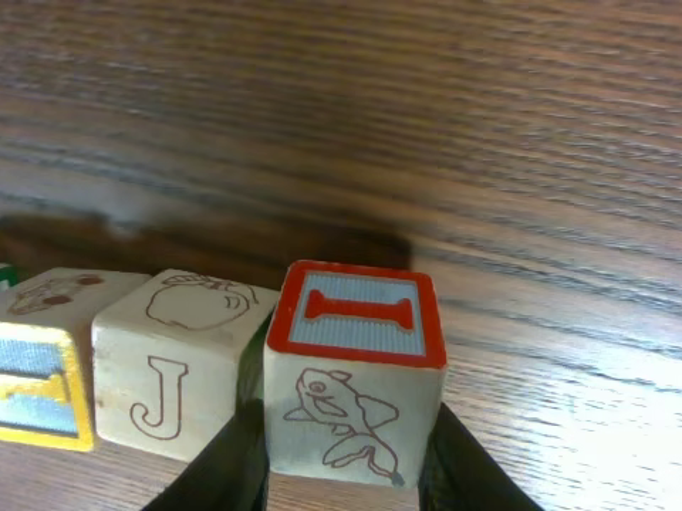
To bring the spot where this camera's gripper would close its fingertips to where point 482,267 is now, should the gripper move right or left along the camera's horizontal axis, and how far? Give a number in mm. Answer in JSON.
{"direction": "right", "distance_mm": 31}

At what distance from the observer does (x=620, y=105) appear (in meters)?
0.088

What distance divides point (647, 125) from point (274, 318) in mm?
80

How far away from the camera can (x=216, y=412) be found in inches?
3.36

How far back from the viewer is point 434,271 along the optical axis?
0.343 ft

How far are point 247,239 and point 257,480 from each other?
0.174 ft

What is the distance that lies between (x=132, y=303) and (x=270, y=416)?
0.038 meters

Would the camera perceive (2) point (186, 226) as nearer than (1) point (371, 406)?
No

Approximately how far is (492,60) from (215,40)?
0.057 metres

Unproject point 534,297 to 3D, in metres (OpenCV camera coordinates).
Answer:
(0.043, 0.009, 0.102)

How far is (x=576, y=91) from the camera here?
89 millimetres

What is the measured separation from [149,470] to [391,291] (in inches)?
3.99

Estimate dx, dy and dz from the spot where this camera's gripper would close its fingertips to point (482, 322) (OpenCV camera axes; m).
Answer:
(0.032, -0.019, 0.011)

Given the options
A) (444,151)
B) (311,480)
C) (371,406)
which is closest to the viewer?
(371,406)

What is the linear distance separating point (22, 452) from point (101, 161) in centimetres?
10.2

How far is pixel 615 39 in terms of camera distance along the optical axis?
0.085 meters

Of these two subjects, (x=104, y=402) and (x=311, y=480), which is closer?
(x=104, y=402)

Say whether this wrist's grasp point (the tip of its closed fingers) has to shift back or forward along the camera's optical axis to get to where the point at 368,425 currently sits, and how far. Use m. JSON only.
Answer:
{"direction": "back", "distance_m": 0.018}

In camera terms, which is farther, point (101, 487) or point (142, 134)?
point (101, 487)

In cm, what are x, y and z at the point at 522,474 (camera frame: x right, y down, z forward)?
(4.6, 5.6, 11.7)

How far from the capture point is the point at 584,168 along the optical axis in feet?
0.304

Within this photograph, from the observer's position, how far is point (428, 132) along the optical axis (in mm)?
96

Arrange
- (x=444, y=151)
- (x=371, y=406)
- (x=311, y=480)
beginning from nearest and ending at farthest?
(x=371, y=406)
(x=444, y=151)
(x=311, y=480)

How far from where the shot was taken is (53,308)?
95mm

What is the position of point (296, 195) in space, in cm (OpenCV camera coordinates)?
(-1.0, -1.4, 10.5)

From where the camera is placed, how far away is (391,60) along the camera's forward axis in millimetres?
93

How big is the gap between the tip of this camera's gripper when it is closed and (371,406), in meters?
0.022
